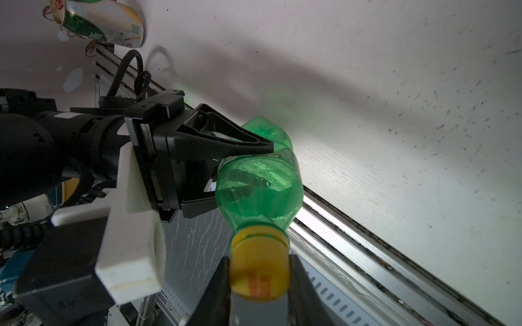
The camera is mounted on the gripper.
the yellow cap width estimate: 1 inch
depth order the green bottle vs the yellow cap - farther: the green bottle
